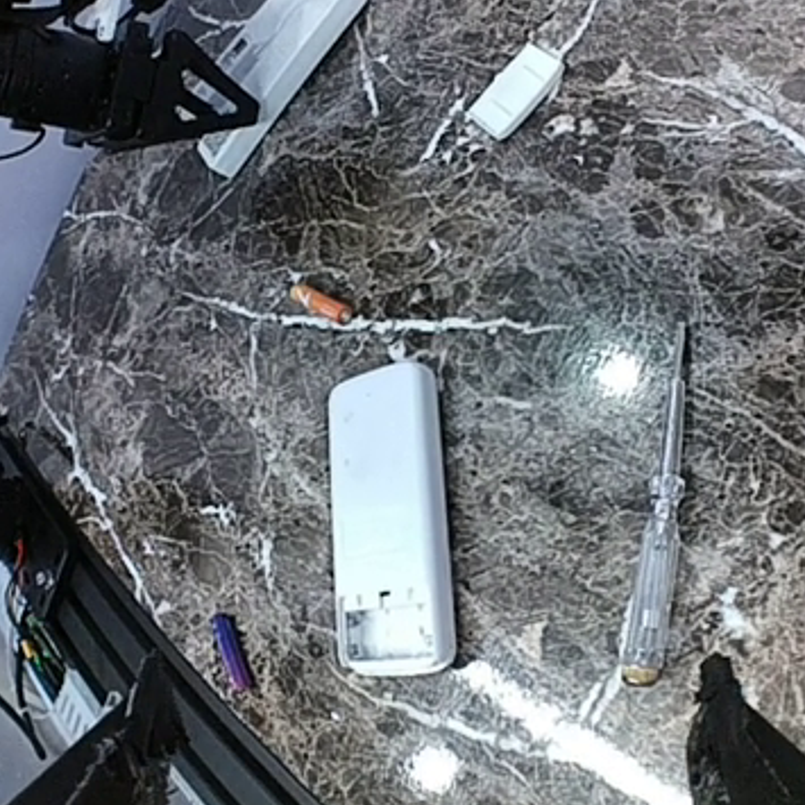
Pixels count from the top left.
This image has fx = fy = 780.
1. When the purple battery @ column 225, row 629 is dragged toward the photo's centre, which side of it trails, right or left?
left
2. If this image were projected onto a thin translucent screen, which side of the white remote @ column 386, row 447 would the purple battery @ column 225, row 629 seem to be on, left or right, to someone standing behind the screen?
right
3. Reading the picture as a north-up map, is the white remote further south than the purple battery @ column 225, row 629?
no
